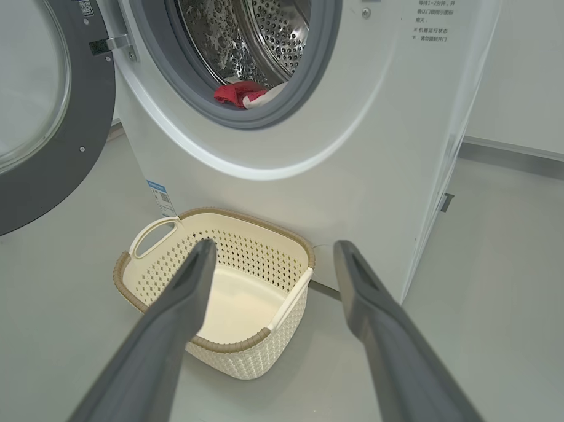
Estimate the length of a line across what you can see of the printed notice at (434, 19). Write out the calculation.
True span ~ 2.8 cm
Opposite edges: (416, 17), (450, 22)
Apparent span = sqrt((450 - 416)**2 + (22 - 17)**2) = 34 px
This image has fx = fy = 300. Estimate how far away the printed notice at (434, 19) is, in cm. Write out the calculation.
Distance from the camera = focal length * true span / apparent span = 300 * 2.8 / 34 = 24.7 cm
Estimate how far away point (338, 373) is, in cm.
43.9
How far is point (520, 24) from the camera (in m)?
0.617
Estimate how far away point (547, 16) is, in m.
0.586
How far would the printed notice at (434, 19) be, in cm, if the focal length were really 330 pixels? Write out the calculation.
Distance from the camera = focal length * true span / apparent span = 330 * 2.8 / 34 = 27.2 cm
